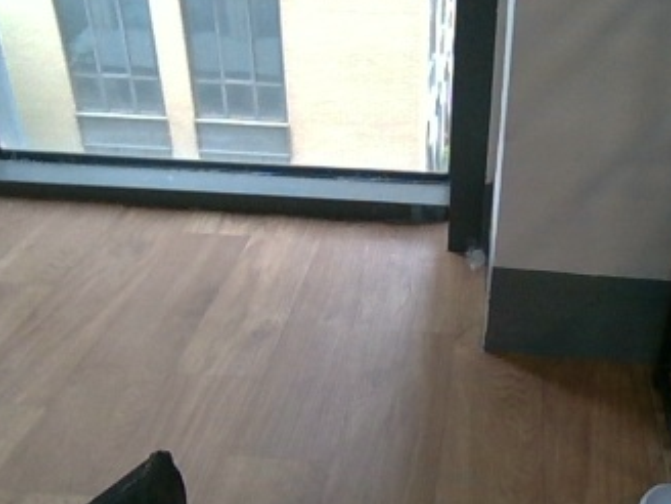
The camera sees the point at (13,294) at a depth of 109.2 centimetres.
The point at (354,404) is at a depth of 85.1 centimetres.
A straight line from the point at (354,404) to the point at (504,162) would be 29.2 centimetres long.
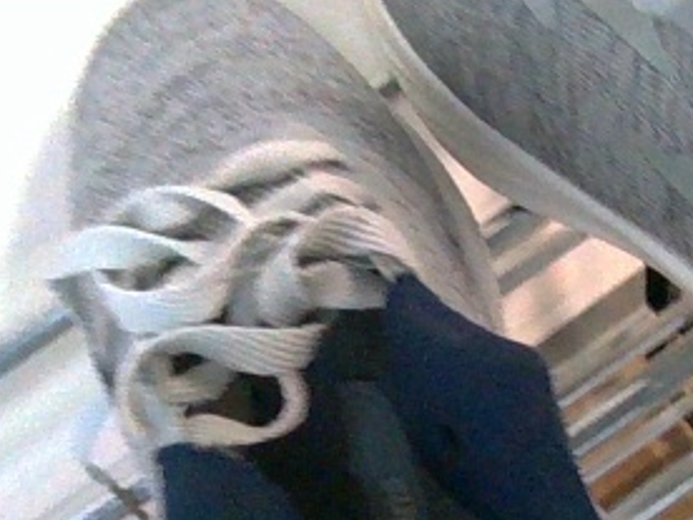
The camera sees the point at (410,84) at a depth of 25.0 centimetres.
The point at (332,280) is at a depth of 14.8 centimetres.
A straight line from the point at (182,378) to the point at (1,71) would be 13.0 centimetres long.
